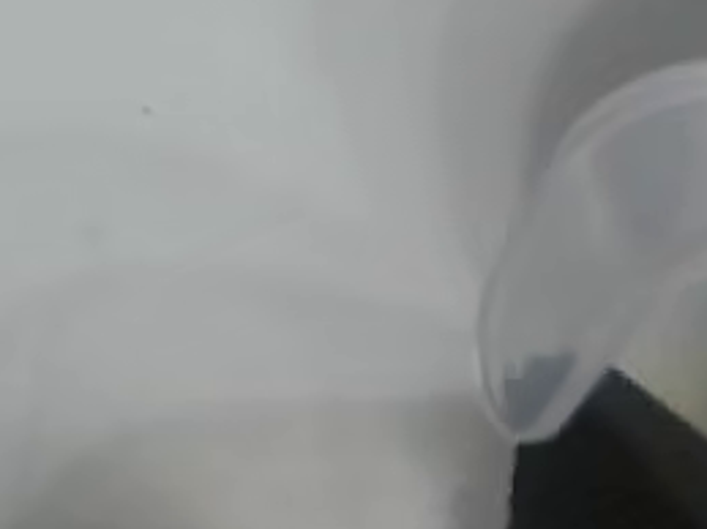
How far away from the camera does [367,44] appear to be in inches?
9.14

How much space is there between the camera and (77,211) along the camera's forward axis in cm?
19.4

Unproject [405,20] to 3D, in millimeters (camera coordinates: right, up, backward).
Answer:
(9, 41, -239)

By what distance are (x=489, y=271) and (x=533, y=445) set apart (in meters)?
0.084

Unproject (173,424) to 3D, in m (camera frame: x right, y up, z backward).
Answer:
(-0.022, -0.020, -0.176)

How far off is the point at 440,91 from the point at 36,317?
0.081 meters

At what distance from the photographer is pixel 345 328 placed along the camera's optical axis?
19.3 centimetres

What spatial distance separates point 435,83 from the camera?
0.754ft

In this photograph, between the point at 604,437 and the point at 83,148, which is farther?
the point at 83,148

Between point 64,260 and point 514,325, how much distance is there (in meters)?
0.062

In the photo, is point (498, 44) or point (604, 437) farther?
point (498, 44)

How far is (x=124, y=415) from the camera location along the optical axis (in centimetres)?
17.5

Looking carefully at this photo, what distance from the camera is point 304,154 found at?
212mm

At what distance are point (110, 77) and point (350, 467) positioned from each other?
7.3cm

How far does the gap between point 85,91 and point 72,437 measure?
61 millimetres

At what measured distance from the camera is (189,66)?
0.717ft

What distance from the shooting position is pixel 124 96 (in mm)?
210

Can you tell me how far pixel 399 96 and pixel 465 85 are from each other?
12mm

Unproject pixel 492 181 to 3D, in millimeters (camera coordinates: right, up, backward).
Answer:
(21, 13, -218)

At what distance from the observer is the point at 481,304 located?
0.201 meters
